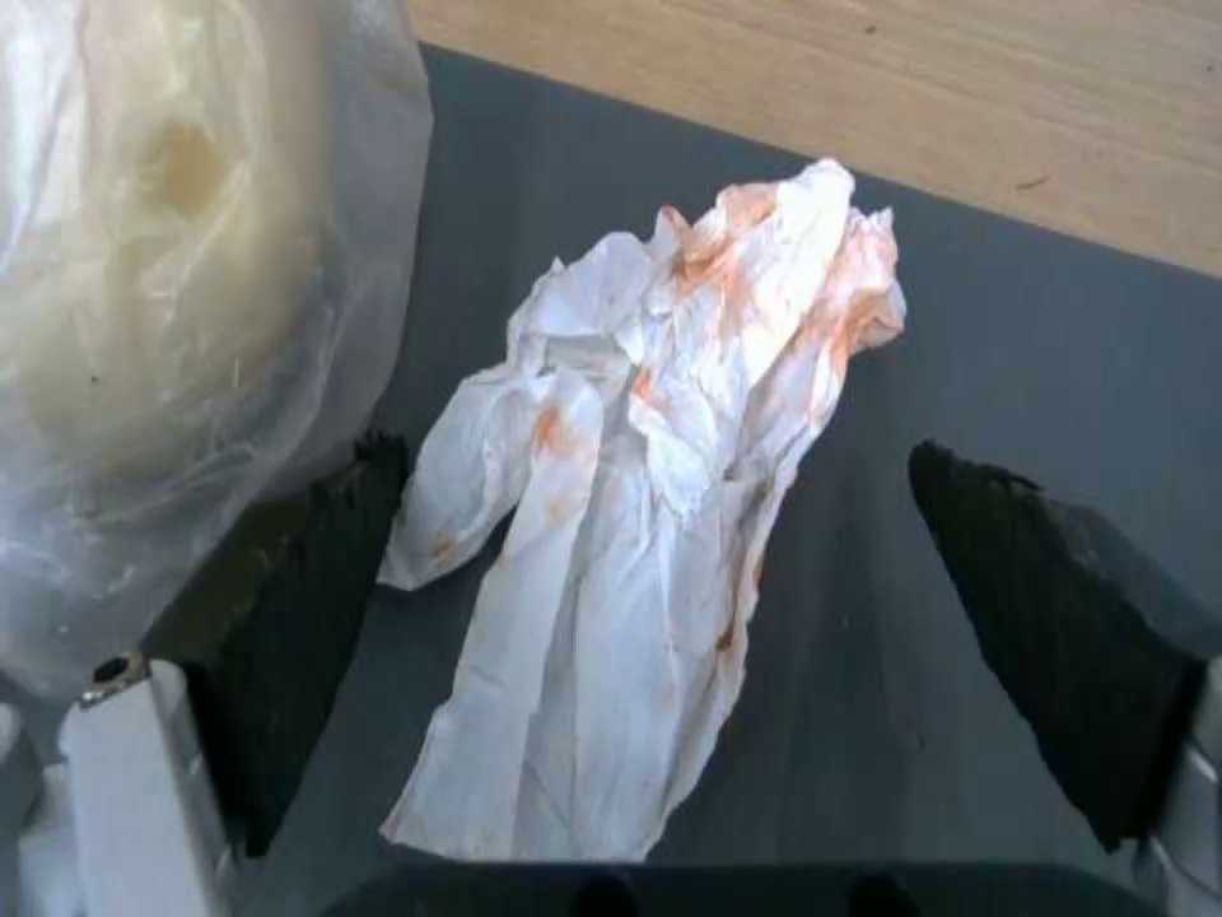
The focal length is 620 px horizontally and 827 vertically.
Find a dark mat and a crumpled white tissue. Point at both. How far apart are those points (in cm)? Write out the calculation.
Dark mat: pixel (1018, 368), depth ≈ 16.1 cm
Crumpled white tissue: pixel (648, 508), depth ≈ 11.0 cm
Offset across the image ≈ 10.2 cm
Depth offset = 16.1 − 11.0 = 5.1 cm
Total distance = √(offset across the image² + depth offset²) = √(10.2² + 5.1²) = 11.4 cm
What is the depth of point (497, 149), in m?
0.16
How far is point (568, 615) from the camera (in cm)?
10.3
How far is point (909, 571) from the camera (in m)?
0.13
